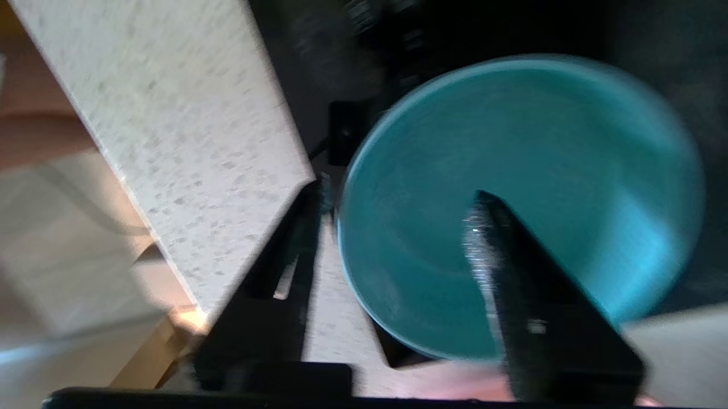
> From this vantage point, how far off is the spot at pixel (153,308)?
56.1 inches
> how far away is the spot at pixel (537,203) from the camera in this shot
7.1 inches
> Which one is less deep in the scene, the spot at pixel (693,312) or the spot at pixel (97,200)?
The spot at pixel (693,312)
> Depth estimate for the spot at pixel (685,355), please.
8.8 inches
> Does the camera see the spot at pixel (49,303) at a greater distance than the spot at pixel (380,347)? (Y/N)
Y
